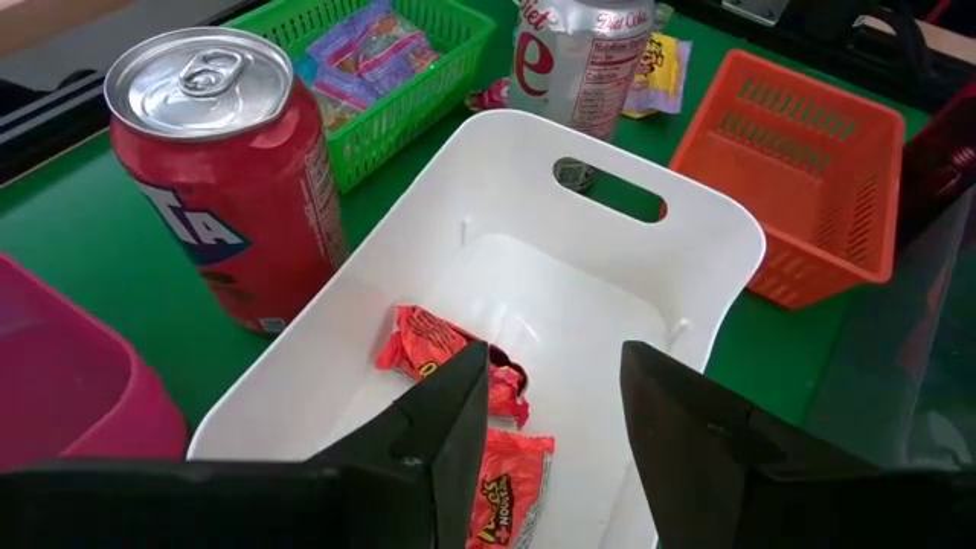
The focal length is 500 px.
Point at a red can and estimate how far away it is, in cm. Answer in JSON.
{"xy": [218, 142], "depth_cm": 14.4}
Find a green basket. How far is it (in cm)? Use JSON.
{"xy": [290, 22], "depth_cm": 30.9}
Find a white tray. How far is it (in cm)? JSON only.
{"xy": [554, 275], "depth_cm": 27.3}
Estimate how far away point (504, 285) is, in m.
0.266
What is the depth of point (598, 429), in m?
0.228
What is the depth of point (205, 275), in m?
0.196
